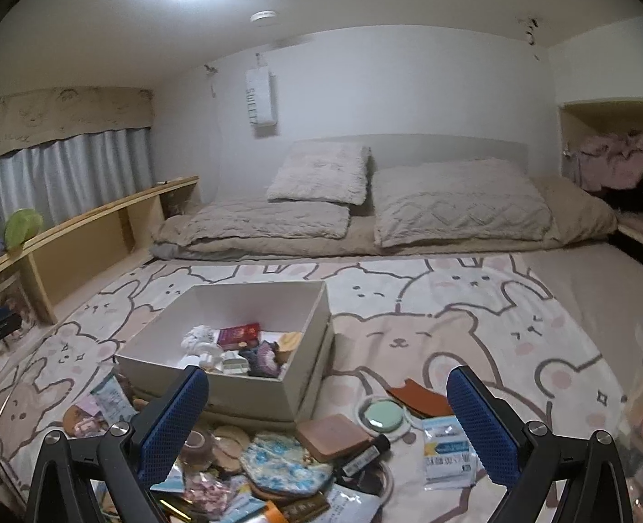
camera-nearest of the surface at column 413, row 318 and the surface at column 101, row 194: the surface at column 413, row 318
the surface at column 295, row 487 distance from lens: 0.22 metres
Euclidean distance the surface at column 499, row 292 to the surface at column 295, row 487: 0.61 metres
